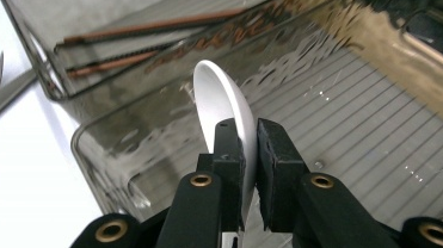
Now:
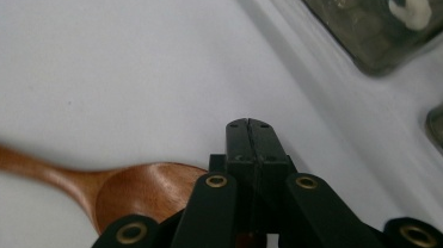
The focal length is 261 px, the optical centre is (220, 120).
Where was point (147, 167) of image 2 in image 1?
out of view
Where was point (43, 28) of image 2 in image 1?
out of view
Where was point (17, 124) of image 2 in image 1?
out of view
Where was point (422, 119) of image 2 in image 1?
out of view
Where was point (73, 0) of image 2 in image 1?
out of view
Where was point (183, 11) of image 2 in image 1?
out of view
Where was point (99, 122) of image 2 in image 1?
out of view
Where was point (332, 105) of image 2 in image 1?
out of view
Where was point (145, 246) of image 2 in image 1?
on the gripper
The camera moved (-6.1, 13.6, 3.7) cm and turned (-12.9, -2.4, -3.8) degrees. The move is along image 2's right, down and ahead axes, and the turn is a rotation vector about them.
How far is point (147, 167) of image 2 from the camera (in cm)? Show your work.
In image 1: out of view, so can't triangulate
Estimated depth ≈ 9.1 cm
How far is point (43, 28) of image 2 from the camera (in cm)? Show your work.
In image 1: out of view, so can't triangulate
Estimated depth ≈ 14.0 cm
